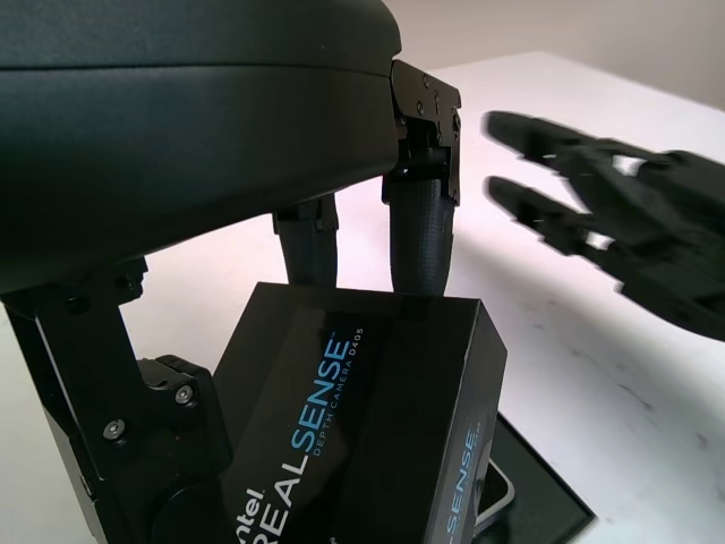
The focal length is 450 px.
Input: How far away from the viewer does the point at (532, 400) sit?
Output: 25.2 centimeters
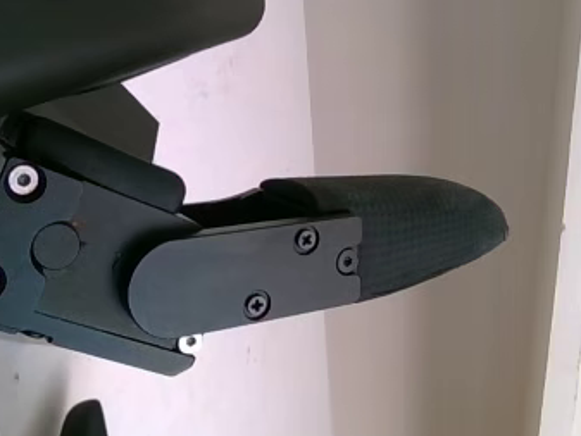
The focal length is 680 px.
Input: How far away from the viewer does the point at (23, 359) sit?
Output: 23.5 centimeters
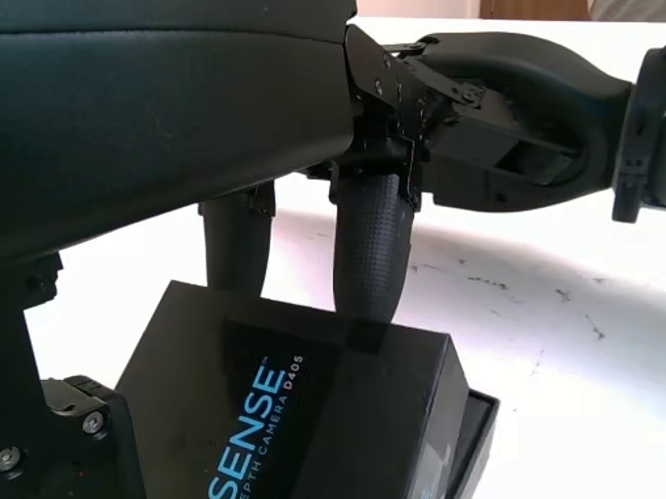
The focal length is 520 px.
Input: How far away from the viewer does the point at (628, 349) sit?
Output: 21.9 centimeters
